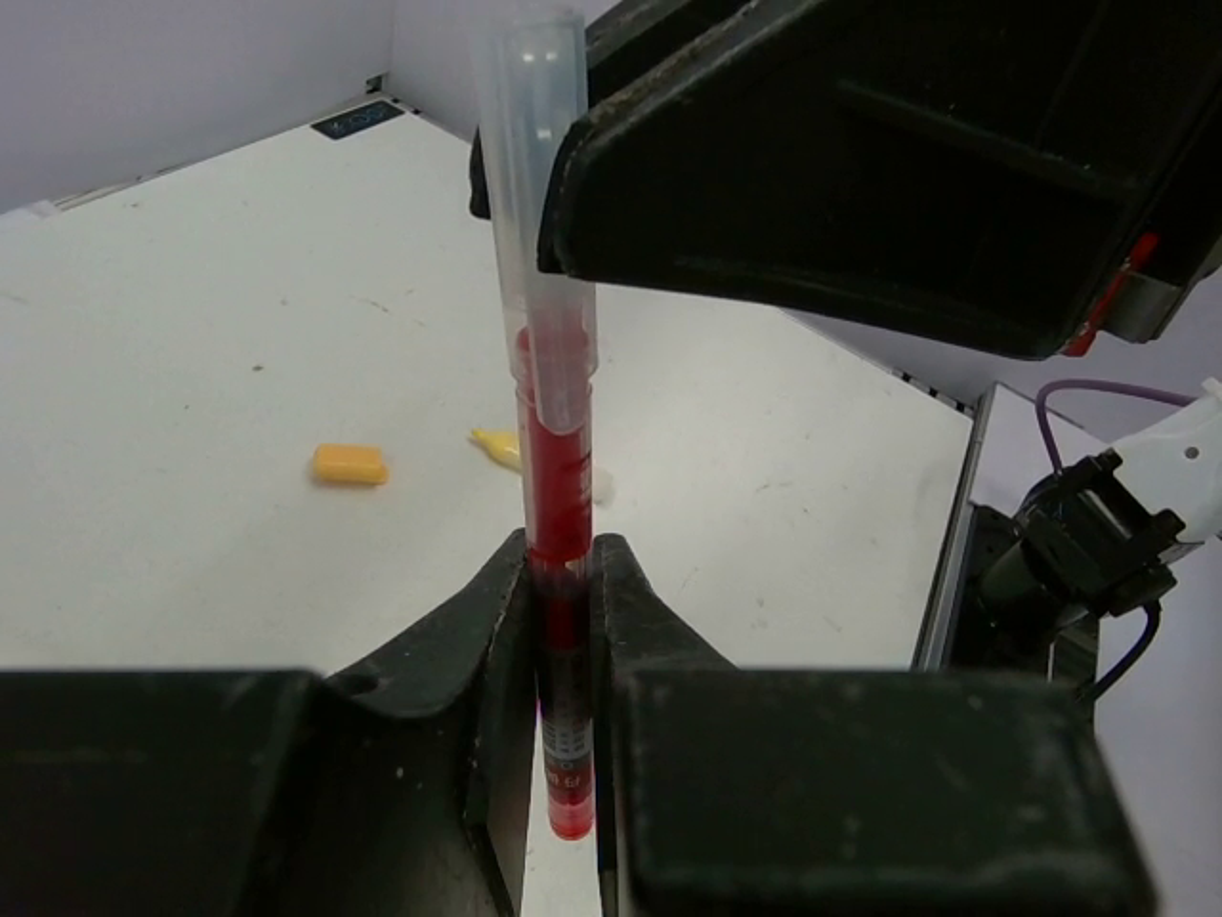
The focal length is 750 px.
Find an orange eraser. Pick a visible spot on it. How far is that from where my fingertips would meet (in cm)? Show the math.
Where the fingertips would meet: pixel (569, 550), depth ~ 14.9 cm
Orange eraser: pixel (337, 463), depth ~ 45.9 cm
Ahead = object depth - fingertip depth = 45.9 - 14.9 = 31.0 cm
Right of the fingertips ~ -15.4 cm
Down from the fingertips ~ -1.8 cm
Straight-line distance = sqrt(ahead**2 + right**2 + down**2) = sqrt(31.0**2 + (-15.4)**2 + (-1.8)**2) = 34.7 cm
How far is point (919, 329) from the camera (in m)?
0.100
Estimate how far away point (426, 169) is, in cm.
73.1
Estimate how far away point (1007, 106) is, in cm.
8.7
